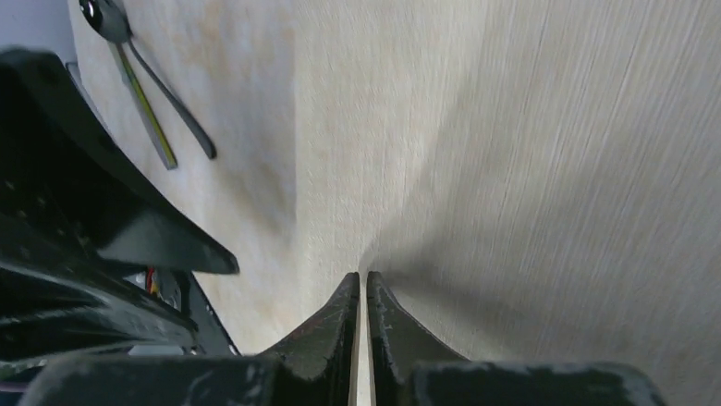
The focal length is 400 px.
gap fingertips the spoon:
314 mm
